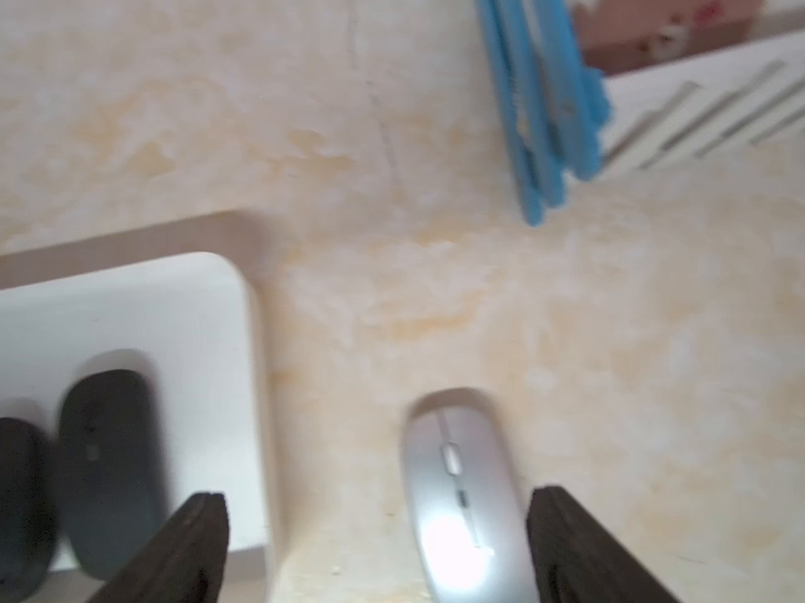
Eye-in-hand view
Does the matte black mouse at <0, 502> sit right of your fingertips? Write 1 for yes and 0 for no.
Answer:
0
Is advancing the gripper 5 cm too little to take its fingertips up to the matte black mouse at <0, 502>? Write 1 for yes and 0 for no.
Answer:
1
